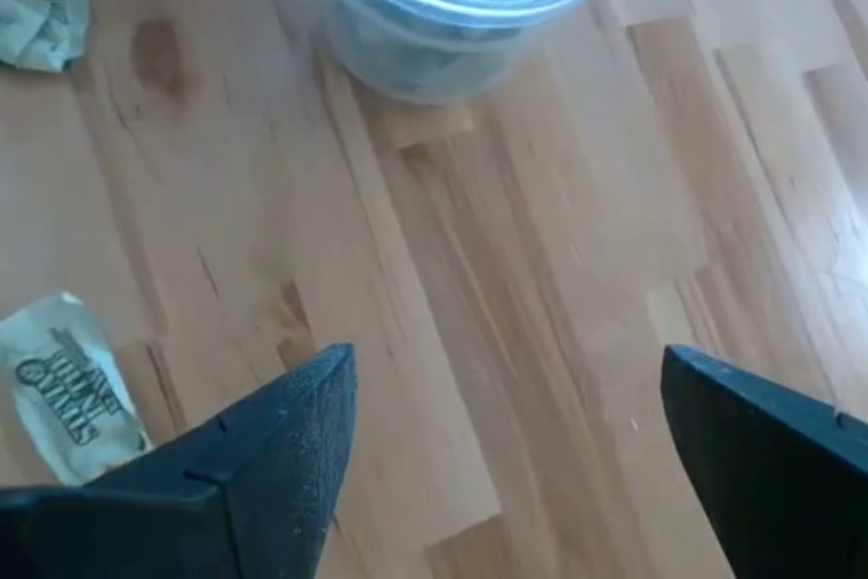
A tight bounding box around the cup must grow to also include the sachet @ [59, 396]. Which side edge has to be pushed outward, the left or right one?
left
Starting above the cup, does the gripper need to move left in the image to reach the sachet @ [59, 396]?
yes
